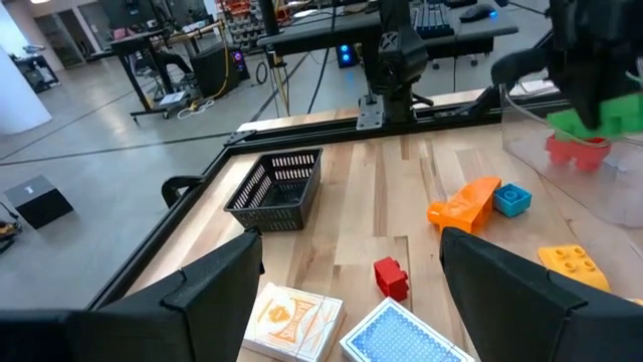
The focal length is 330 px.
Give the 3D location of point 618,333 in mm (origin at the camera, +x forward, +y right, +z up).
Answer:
(50, 45, -23)

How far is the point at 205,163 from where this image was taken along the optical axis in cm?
288.9

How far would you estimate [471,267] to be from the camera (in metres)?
0.088

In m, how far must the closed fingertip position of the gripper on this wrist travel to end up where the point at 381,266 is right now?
0.233

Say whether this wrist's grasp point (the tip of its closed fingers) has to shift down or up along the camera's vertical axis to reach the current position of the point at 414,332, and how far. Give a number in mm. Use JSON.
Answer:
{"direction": "down", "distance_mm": 107}

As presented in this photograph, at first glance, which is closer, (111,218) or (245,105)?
(111,218)

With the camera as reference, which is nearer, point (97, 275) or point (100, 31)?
point (97, 275)

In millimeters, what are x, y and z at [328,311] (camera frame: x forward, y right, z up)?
(313, 3, -122)

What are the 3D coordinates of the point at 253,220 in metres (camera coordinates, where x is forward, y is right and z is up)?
(0.446, -0.097, -0.050)

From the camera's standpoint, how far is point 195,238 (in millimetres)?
489

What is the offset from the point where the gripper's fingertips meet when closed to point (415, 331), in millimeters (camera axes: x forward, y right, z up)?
(167, 68, -107)

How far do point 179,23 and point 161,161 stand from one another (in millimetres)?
2582

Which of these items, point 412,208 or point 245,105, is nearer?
point 412,208

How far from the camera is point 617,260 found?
1.018 ft

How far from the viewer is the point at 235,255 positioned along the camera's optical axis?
3.25 inches

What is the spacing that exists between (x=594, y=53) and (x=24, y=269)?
2.946m

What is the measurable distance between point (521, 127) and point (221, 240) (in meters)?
0.448

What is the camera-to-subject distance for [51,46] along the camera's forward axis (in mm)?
5407

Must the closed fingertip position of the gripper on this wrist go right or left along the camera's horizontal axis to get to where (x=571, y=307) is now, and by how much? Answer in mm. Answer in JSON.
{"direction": "right", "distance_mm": 35}

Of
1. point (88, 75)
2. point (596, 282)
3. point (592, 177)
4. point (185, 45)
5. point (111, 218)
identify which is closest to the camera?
point (596, 282)

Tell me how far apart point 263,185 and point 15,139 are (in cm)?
615.1

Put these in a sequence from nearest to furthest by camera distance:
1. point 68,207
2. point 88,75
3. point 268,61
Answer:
point 268,61
point 68,207
point 88,75

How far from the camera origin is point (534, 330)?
0.066m

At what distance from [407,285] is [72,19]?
711.8cm

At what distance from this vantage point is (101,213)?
2530 mm

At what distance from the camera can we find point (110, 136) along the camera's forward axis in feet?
13.637

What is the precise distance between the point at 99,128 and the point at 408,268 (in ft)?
17.738
